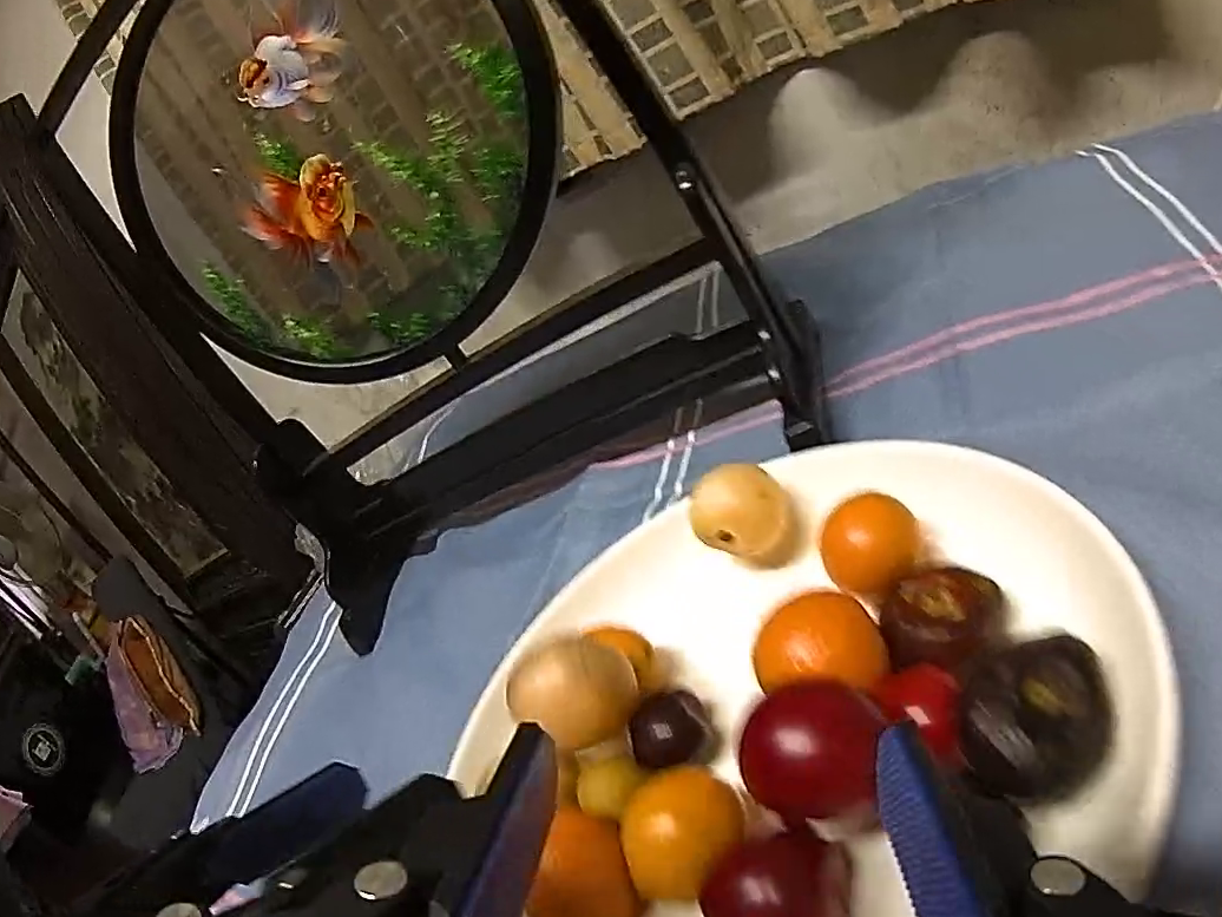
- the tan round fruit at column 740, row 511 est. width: 1.7 inches
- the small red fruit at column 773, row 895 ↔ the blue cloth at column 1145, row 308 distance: 11.2 inches
